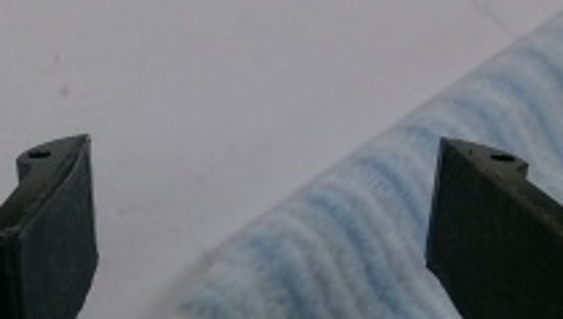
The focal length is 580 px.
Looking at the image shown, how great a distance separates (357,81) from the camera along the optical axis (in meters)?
0.185

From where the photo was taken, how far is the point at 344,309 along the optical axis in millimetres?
132

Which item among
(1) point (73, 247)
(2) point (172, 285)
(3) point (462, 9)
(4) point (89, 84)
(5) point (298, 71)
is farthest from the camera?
(3) point (462, 9)

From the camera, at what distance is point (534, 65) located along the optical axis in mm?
190

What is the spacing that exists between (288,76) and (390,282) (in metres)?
0.071

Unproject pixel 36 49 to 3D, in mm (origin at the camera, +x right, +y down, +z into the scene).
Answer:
(-70, -31, 157)

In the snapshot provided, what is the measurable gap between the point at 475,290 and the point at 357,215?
1.84 inches

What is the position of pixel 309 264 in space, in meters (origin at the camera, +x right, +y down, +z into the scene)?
(0.006, 0.023, 0.128)

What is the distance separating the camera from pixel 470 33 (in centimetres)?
21.5

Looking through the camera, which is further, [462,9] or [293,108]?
[462,9]

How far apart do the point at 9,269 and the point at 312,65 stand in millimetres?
133

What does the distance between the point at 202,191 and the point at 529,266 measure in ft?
0.275

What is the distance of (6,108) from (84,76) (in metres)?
0.023

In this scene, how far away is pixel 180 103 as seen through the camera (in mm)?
161

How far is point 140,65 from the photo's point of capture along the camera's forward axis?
6.48 inches

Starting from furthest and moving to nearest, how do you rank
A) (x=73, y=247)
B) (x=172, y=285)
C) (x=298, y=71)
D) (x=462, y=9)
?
(x=462, y=9)
(x=298, y=71)
(x=172, y=285)
(x=73, y=247)

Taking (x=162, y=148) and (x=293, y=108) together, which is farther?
(x=293, y=108)

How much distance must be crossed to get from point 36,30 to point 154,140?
5.1 centimetres

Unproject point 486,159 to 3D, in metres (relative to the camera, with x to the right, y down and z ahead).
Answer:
(0.031, 0.000, 0.095)

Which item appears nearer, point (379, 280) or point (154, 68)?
point (379, 280)

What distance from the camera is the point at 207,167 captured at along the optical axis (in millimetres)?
151

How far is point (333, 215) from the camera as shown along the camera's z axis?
135mm

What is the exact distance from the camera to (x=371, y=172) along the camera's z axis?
5.25 inches
